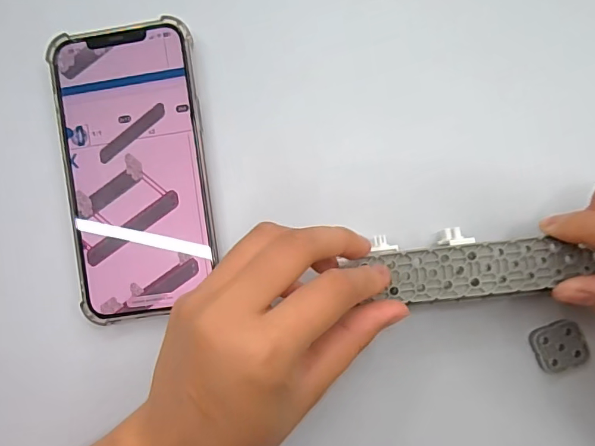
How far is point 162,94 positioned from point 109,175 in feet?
0.176

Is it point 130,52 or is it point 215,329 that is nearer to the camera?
point 215,329

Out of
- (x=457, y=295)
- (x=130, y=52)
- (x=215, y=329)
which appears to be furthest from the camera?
(x=130, y=52)

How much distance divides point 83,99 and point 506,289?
242mm

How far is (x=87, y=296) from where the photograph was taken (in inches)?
9.51

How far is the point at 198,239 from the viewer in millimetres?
248

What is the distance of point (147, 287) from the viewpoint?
24.5 cm

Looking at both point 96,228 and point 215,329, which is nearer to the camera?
point 215,329

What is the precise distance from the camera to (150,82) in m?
0.251

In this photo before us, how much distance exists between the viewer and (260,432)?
0.184 m

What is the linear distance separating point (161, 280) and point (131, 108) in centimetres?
9.8

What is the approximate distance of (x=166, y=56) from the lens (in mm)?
252

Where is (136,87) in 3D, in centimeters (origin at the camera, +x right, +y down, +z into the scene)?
(-9.1, -7.6, 25.1)

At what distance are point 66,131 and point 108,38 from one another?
0.187 ft

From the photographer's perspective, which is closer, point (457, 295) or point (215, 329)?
point (215, 329)

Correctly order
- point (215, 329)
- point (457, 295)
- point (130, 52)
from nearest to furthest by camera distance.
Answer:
1. point (215, 329)
2. point (457, 295)
3. point (130, 52)

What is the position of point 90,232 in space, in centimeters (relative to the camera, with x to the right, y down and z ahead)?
(-11.8, 0.5, 24.5)

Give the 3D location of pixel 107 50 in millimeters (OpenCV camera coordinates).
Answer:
(-108, -97, 252)

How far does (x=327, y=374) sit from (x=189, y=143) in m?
0.142

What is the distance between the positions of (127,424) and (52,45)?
0.208 m

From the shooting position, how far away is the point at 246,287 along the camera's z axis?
17.5 centimetres

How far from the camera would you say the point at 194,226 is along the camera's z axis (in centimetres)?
24.9

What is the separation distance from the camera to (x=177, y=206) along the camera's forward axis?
0.820 feet
